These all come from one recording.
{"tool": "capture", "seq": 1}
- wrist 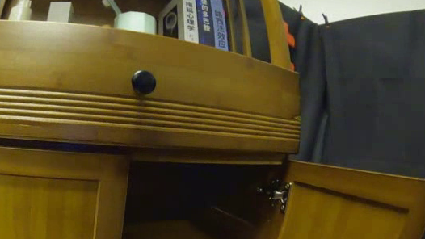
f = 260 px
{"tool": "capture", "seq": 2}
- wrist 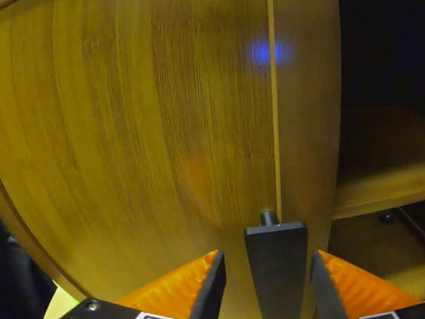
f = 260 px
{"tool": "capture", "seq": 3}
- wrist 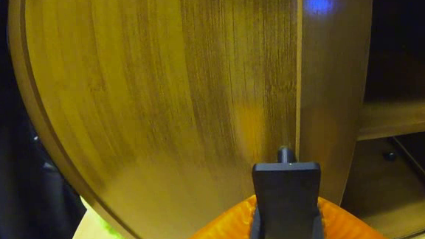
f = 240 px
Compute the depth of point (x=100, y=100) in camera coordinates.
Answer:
approximately 13.6 cm
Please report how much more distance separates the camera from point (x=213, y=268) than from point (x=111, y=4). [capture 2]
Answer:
approximately 3.6 cm
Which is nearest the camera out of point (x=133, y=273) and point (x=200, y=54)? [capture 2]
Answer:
point (x=200, y=54)
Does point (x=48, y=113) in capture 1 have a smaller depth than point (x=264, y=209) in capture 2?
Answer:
no
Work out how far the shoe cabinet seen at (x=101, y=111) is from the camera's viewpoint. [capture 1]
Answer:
approximately 22.8 cm
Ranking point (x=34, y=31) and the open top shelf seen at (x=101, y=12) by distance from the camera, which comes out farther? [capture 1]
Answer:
the open top shelf seen at (x=101, y=12)
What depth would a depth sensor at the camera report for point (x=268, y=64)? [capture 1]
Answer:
approximately 37.1 cm
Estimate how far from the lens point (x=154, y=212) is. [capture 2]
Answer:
approximately 14.4 cm
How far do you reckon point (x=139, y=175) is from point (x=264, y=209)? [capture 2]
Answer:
approximately 6.9 cm
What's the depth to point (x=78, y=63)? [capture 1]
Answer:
approximately 21.7 cm
